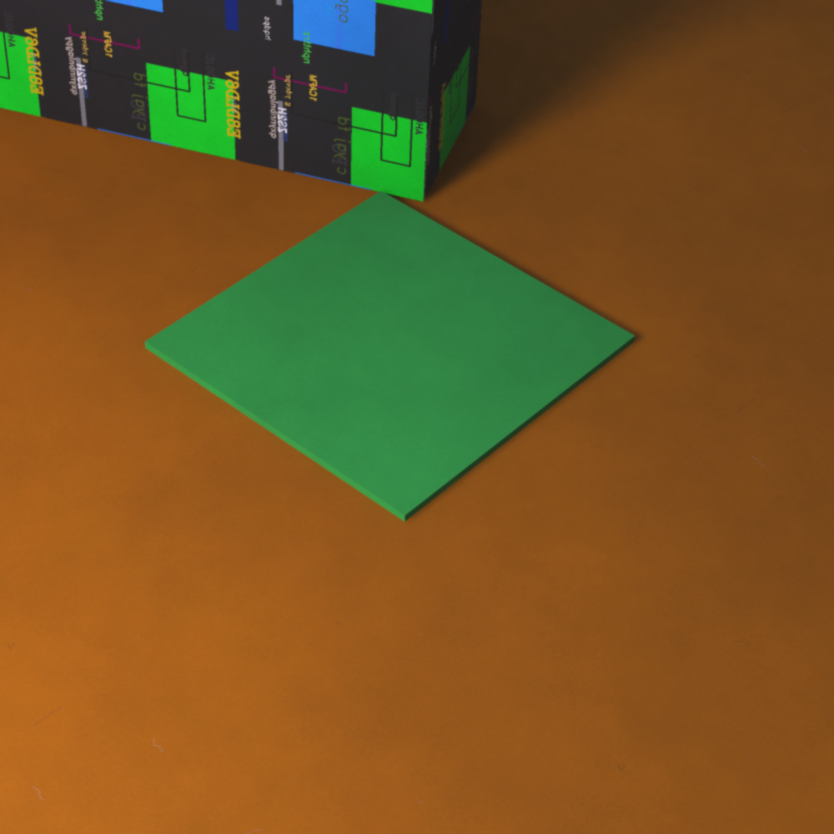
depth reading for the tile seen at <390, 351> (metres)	0.61
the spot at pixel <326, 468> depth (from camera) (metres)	0.57
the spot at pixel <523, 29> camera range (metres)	0.75
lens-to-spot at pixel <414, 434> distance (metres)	0.58
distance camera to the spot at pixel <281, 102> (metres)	0.66
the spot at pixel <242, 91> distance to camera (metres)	0.66
